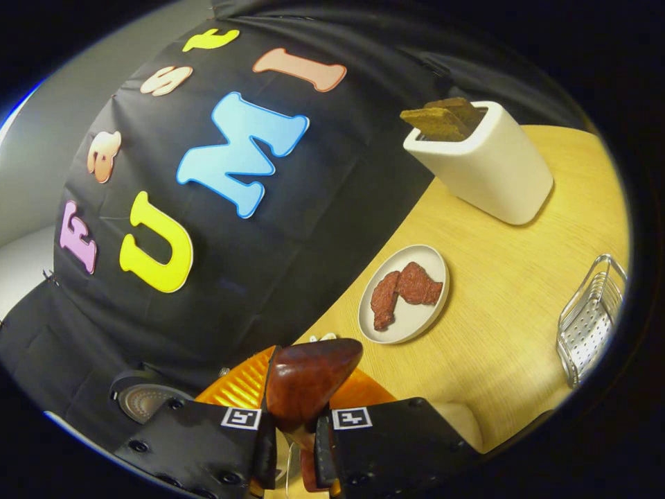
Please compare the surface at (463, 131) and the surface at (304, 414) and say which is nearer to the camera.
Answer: the surface at (304, 414)
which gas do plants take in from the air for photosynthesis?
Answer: carbon dioxide
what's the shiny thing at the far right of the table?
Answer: it's a metal rack or basket with holes in it.
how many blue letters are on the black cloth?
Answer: there's one blue letter.
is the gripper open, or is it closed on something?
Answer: closed on something
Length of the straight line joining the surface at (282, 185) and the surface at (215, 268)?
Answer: approx. 0.339 m
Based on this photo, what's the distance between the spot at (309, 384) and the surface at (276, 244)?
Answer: approx. 0.568 m
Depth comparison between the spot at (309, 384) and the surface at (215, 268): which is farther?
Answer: the surface at (215, 268)
